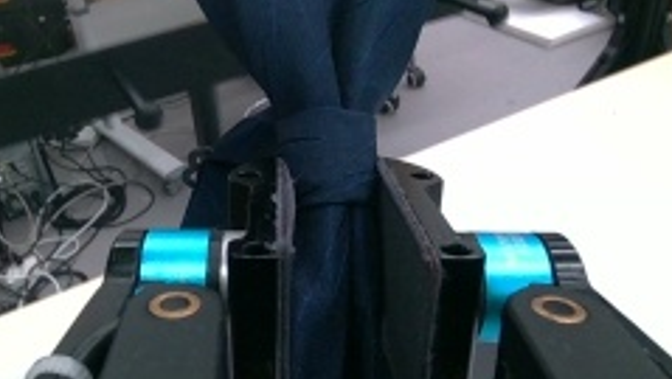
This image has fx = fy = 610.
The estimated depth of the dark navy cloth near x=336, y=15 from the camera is 10 centimeters.
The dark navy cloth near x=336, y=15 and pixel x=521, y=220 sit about 35 centimeters from each other.
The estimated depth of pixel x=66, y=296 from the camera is 40 centimeters.
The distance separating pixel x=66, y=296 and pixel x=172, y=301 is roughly 38 centimeters.
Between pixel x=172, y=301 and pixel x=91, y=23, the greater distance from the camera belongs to pixel x=91, y=23.
